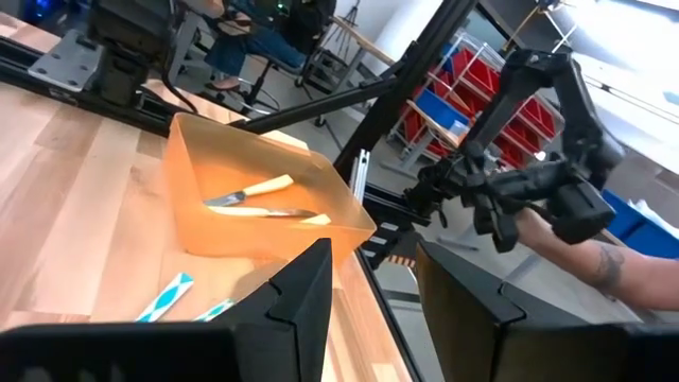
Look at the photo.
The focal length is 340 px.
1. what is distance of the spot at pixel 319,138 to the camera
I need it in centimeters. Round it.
From the lens, the spot at pixel 319,138 is about 342cm away.
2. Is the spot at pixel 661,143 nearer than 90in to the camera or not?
no
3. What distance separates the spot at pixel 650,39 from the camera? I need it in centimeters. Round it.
In this image, the depth of the spot at pixel 650,39 is roughly 378cm.
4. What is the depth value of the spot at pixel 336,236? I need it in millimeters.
The camera sees the spot at pixel 336,236 at a depth of 436mm.
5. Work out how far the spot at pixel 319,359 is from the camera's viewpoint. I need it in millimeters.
The distance between the lens and the spot at pixel 319,359 is 83mm.
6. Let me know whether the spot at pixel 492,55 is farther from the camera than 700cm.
no
